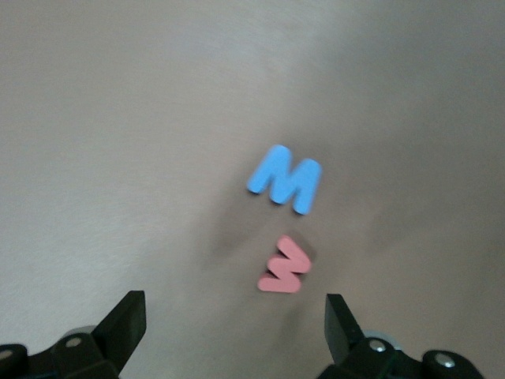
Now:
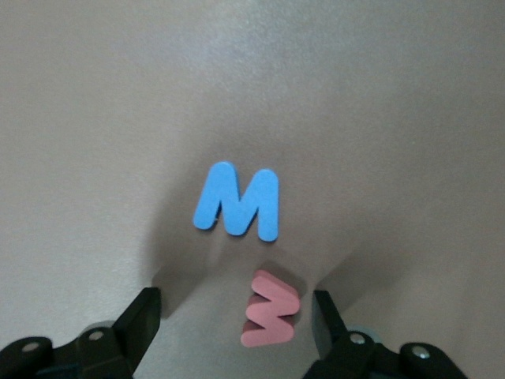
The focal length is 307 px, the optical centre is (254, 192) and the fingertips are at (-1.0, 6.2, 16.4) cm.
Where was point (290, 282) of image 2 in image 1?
[307, 249]
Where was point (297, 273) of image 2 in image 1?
[314, 244]
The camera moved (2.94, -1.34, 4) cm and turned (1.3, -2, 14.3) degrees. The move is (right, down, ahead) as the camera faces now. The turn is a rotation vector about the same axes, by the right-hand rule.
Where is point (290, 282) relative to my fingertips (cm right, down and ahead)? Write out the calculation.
Same point in image 1: (307, 249)
Lens distortion: small
Corrected for the turn = (307, 249) rotated by (-1.3, 2, -14.3) degrees = (332, 240)
Parallax in x = 332 − 290 = 42 px
Pixels from centre = 332 − 254 = 78 px
Depth = (focal length × move right − pixels from centre × move ahead) ÷ parallax = (307 × 2.94 − 78 × 4) ÷ 42 = (902.58 − 312) ÷ 42 = 590.58 ÷ 42 = 14.1 cm
Right of the camera = (x − centre x) × depth ÷ focal length = (290 − 254) × 14.1 ÷ 307 = 1.7 cm
Down from the camera = (y − centre y) × depth ÷ focal length = (282 − 192) × 14.1 ÷ 307 = 4.1 cm
From the fingertips = (right, down, depth) − fingertips = (1.7, 4.1, 14.1) − (-1.0, 6.2, 16.4) = (2.7, -2.1, -2.3) cm
Between the fingers? no
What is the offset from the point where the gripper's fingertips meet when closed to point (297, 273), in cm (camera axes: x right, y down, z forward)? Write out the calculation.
Same point in image 1: (314, 244)
Lens distortion: small
Corrected for the turn = (314, 244) rotated by (-1.3, 2, -14.3) degrees = (337, 234)
Parallax in x = 337 − 297 = 40 px
Pixels from centre = 337 − 254 = 83 px
Depth = (focal length × move right − pixels from centre × move ahead) ÷ parallax = (307 × 2.94 − 83 × 4) ÷ 40 = (902.58 − 332) ÷ 40 = 570.58 ÷ 40 = 14.3 cm
Right of the camera = (x − centre x) × depth ÷ focal length = (297 − 254) × 14.3 ÷ 307 = 2.0 cm
Down from the camera = (y − centre y) × depth ÷ focal length = (273 − 192) × 14.3 ÷ 307 = 3.8 cm
From the fingertips = (right, down, depth) − fingertips = (2.0, 3.8, 14.3) − (-1.0, 6.2, 16.4) = (3.0, -2.4, -2.1) cm
Between the fingers? no
